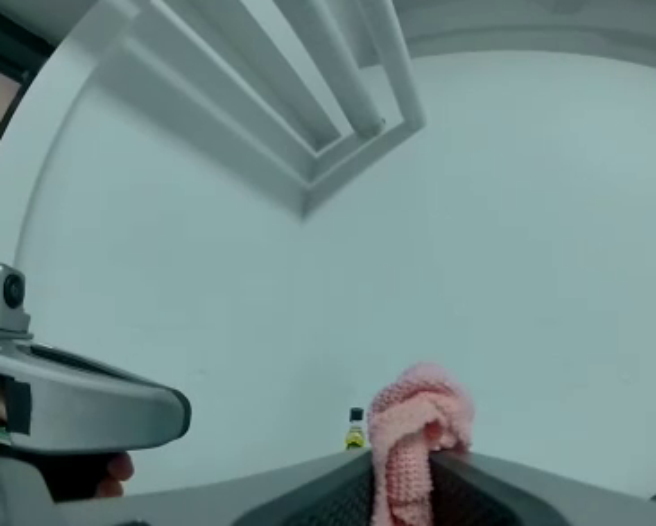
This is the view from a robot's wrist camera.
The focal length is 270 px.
Question: Depth reading at the surface at <509, 474>?
Answer: 2.1 in

Question: Please estimate how far the surface at <590, 270> lies from the surface at <511, 99>.
Answer: 31.9 in

Question: I need to know which is nearer the camera, the surface at <590, 270> or the surface at <391, 435>.
Answer: the surface at <391, 435>

Question: Can you see whether the surface at <540, 175> or the surface at <511, 99> is farther from the camera?
Answer: the surface at <511, 99>

Question: Check whether the distance from the camera to the surface at <578, 128> exceeds 16 in.
Answer: yep

